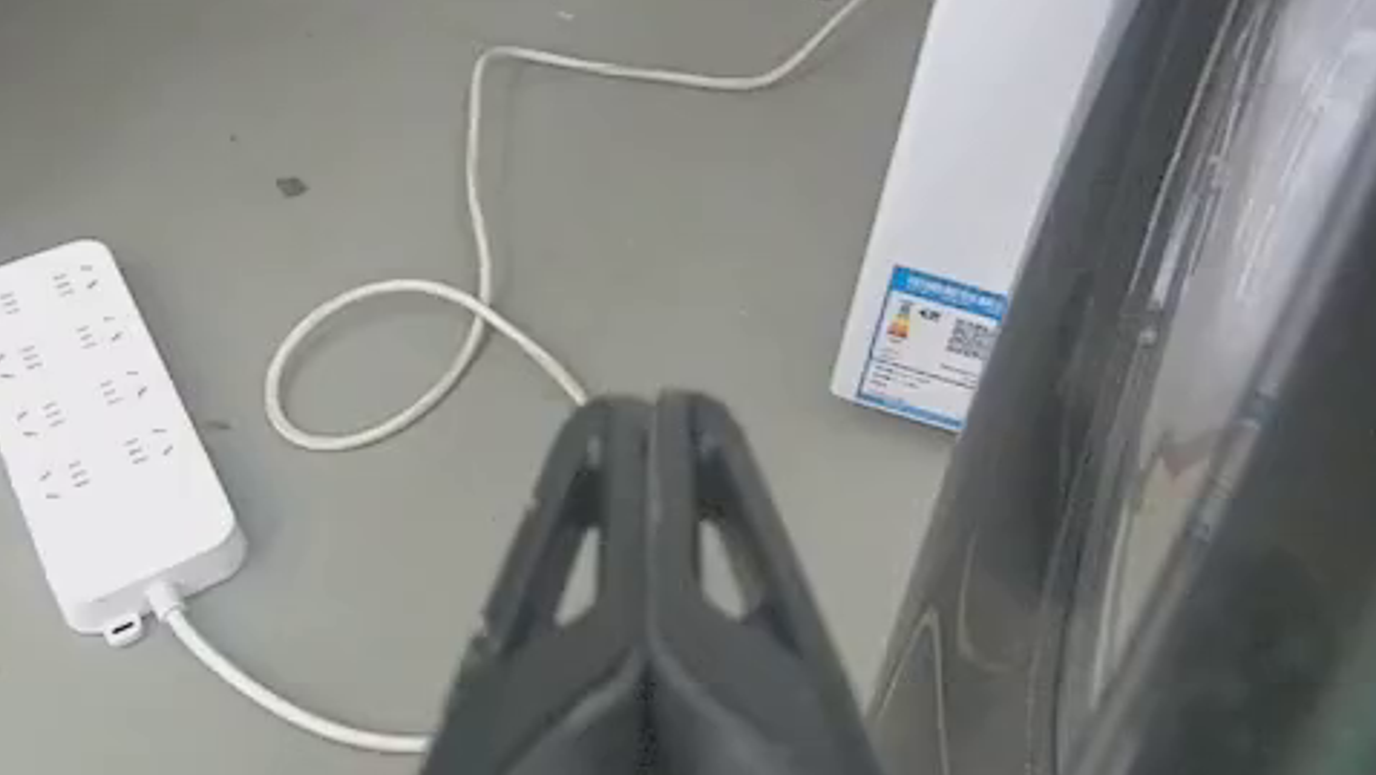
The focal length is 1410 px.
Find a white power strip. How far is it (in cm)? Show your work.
Position in the image: (122, 502)
Edge pixels: (10, 477), (180, 399)
Size in pixels = √((180 − 10)² + (477 − 399)²) = 187 px
True size ≈ 9.3 cm
Distance from the camera = focal length × true size / size in pixels = 1410 × 9.3 / 187 = 70.1 cm
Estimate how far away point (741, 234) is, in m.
0.895
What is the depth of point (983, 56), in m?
0.577
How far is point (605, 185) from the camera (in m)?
0.918
